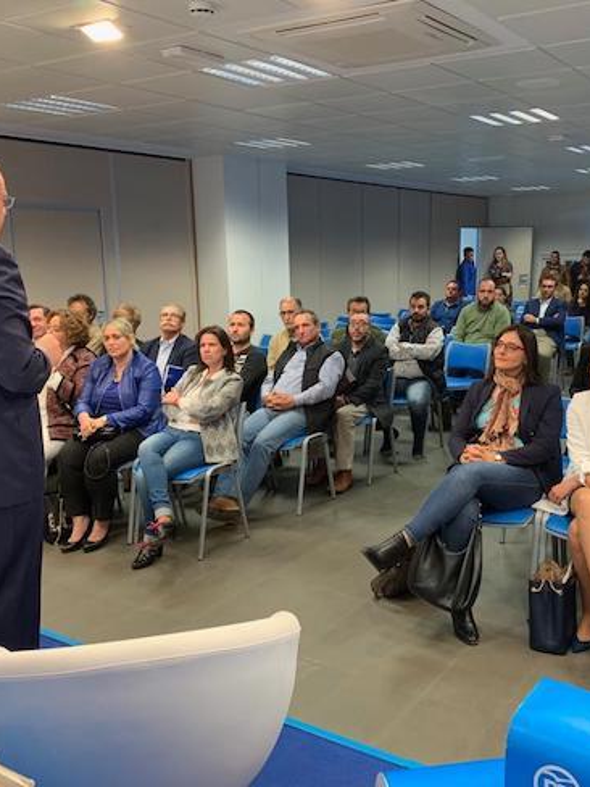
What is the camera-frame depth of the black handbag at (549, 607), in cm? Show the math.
Opposite edges: (552, 560), (551, 655)
Physical size across the view: about 37.9 cm
Size in the image = sqrt((552 - 551)^2 + (655 - 560)^2) = 95 px
Focal length: about 740 px
Depth = focal length * physical size / size in the image = 740 * 37.9 / 95 = 295.2 cm
